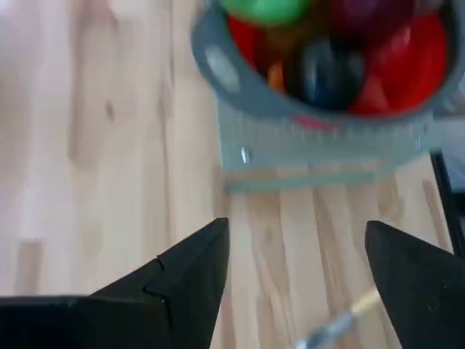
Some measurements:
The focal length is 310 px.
### what's the forward distance to the bowl at x=211, y=58 from the fingertips along the gripper's pointing direction
Tell me briefly.
About 128 mm along the axis.

### Left of the end effector or right of it, where's the bowl at x=211, y=58? Tell me briefly.
Easy: left.

### Quick one: in the hand's frame, is the bowl at x=211, y=58 up or down from the tool line, and how far? Tell me briefly.
Roughly 59 mm up.

